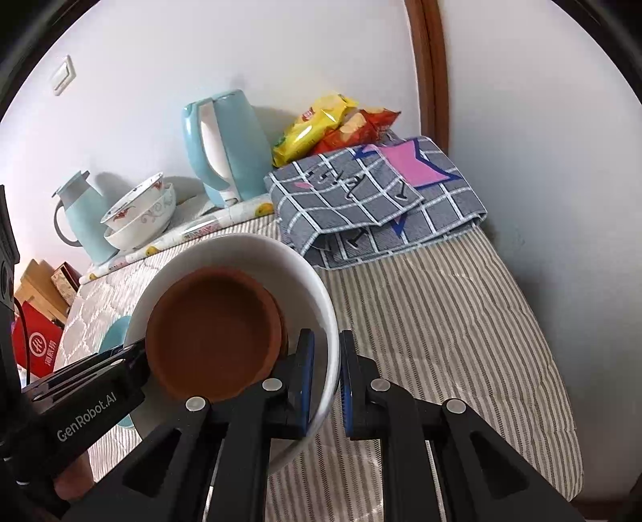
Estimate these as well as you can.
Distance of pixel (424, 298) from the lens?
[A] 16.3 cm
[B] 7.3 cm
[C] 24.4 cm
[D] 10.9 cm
[C] 24.4 cm

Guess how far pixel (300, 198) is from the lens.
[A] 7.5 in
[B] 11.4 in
[B] 11.4 in

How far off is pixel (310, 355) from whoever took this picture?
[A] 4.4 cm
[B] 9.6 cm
[B] 9.6 cm

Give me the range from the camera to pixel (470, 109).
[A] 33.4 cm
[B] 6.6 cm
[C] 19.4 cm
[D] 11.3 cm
[A] 33.4 cm

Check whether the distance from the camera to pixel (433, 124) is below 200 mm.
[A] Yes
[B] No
[B] No

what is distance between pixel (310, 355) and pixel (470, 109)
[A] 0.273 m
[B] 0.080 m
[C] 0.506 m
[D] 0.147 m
[C] 0.506 m

